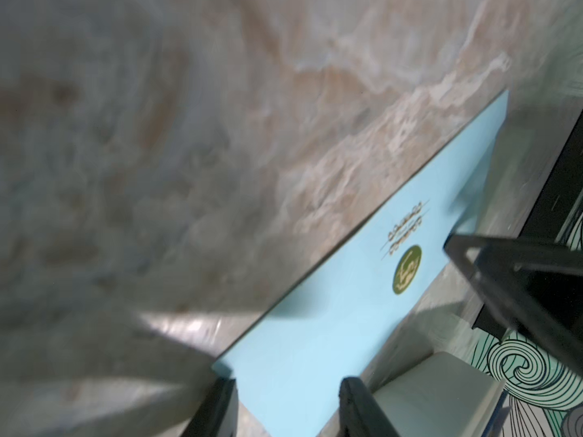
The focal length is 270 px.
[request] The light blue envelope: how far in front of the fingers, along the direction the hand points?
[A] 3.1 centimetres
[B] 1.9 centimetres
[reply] A
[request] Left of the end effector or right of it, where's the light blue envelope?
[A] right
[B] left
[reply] A
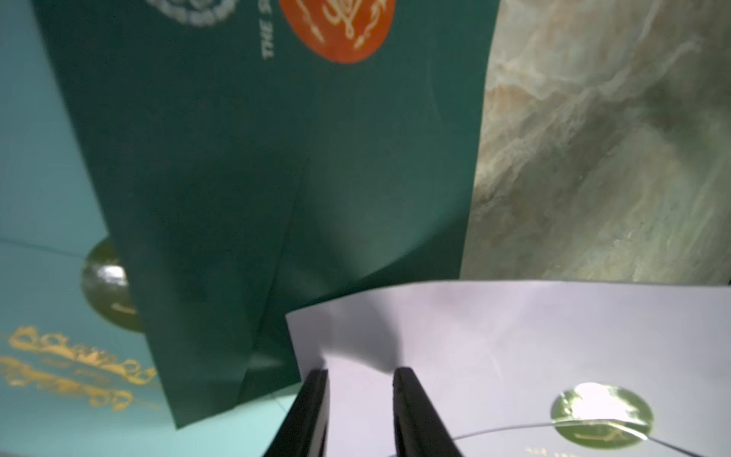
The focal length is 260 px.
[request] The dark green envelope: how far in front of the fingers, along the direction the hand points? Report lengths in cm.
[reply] 0.8 centimetres
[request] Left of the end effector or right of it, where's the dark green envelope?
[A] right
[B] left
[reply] B
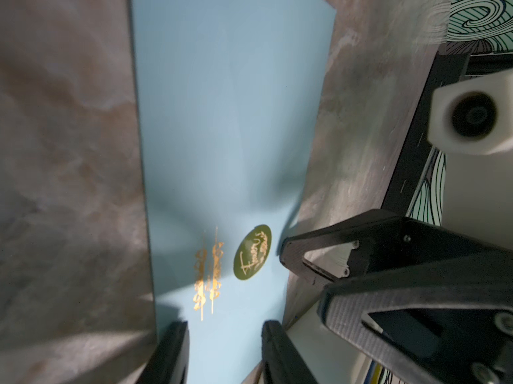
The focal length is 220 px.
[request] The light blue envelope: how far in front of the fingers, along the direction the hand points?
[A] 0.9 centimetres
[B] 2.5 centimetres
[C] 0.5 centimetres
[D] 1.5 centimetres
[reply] B
